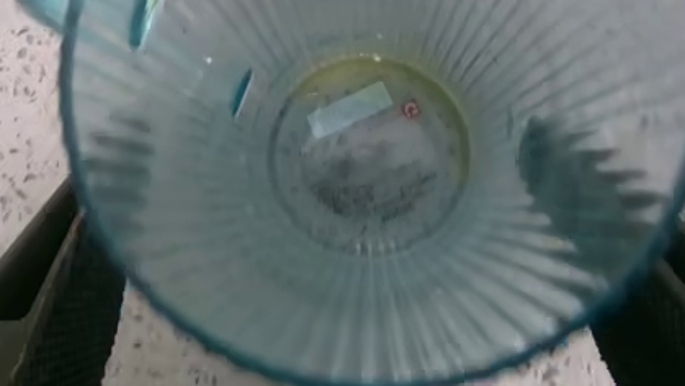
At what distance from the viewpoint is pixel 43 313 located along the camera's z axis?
73mm

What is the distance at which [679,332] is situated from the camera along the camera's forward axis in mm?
82

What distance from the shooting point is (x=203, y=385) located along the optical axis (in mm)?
173

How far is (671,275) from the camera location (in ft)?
0.283

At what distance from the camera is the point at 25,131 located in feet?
0.596

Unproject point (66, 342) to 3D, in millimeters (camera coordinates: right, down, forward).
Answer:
(-42, 23, 78)

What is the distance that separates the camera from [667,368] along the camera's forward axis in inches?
3.35

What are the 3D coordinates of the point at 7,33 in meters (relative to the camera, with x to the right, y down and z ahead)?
(-0.126, -0.060, 0.184)

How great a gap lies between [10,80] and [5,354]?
0.153m

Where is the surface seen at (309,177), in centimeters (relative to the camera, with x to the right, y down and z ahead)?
(-1.0, -0.5, 15.8)

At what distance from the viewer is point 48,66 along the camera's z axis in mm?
183

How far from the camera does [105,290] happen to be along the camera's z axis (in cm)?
9.2

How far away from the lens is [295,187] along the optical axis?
0.158 m
